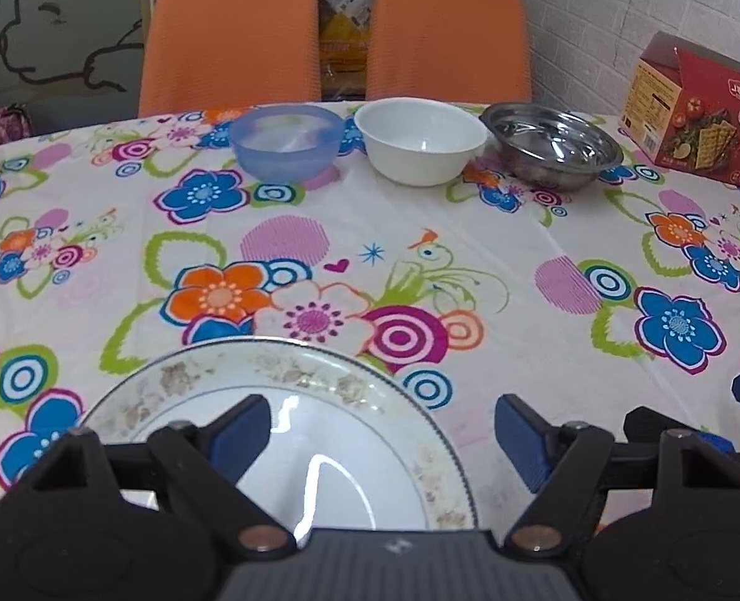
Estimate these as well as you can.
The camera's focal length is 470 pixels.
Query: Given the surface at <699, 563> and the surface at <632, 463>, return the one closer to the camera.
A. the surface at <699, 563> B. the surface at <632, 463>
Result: A
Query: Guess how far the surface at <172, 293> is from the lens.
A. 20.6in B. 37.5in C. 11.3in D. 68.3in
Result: C
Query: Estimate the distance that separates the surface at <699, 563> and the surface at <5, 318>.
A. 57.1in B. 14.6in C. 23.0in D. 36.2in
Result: B
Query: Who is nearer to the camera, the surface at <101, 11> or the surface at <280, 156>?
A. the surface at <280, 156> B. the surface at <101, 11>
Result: A
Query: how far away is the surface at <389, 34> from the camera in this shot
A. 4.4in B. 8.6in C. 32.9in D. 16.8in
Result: C
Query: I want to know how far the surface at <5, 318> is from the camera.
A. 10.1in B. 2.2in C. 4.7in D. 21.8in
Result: A
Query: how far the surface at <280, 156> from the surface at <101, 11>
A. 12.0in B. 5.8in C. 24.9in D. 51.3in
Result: D
